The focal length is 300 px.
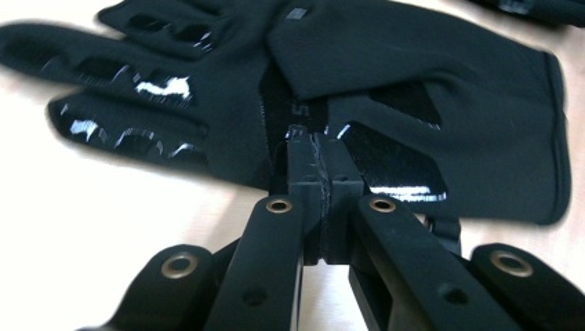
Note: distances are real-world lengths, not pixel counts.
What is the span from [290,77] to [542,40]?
154mm

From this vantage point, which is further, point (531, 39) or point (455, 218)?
point (531, 39)

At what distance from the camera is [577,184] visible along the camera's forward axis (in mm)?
121

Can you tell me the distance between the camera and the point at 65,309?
9.8 centimetres

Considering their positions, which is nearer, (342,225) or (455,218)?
(342,225)

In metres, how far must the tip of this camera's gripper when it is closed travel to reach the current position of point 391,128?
0.031

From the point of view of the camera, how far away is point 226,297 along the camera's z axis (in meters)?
0.048

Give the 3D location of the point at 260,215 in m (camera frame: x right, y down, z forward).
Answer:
(-0.008, 0.012, 0.071)

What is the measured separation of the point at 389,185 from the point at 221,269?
0.208 ft

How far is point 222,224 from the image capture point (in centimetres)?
9.6

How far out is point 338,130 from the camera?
0.108 metres

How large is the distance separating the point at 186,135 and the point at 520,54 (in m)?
0.160

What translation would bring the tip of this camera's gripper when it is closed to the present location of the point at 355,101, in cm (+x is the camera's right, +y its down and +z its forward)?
(1.4, -2.7, 0.4)

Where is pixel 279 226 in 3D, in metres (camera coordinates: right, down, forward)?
(-0.003, 0.014, 0.066)

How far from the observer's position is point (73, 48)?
10.3cm

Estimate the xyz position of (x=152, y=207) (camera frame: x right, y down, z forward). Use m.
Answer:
(-0.048, 0.014, 0.103)

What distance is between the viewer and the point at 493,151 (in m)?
0.115

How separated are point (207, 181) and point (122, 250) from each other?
4.2 centimetres

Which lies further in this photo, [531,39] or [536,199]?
[531,39]

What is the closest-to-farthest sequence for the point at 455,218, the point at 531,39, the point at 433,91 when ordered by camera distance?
the point at 455,218
the point at 433,91
the point at 531,39

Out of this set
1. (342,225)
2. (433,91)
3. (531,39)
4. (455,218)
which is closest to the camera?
(342,225)

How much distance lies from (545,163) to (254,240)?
0.407 feet

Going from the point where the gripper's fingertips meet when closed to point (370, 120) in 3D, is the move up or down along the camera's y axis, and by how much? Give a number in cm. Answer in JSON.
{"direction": "up", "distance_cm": 1.9}

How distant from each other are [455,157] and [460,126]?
1.5 centimetres

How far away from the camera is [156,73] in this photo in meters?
0.104

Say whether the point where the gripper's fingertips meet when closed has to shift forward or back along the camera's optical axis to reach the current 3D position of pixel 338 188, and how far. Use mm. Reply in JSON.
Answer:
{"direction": "back", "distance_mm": 35}

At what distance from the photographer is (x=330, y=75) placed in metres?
0.113
